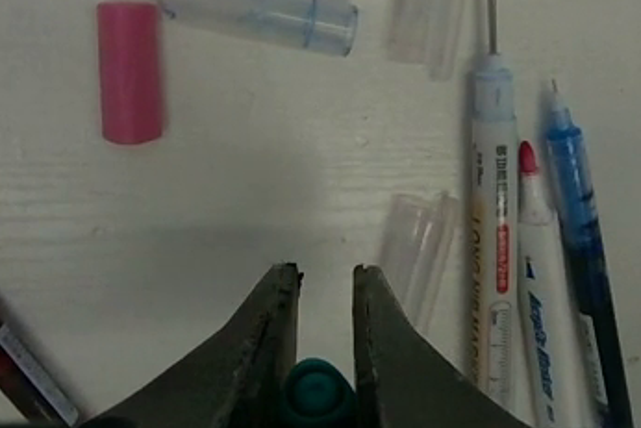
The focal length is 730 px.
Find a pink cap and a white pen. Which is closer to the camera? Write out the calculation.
Pink cap: pixel (128, 25), depth ≈ 15.3 cm
White pen: pixel (564, 408), depth ≈ 20.0 cm
Depths: 15.3 < 20.0
Closer: pink cap
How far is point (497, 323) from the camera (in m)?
0.187
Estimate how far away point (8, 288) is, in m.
0.167
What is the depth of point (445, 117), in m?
0.180
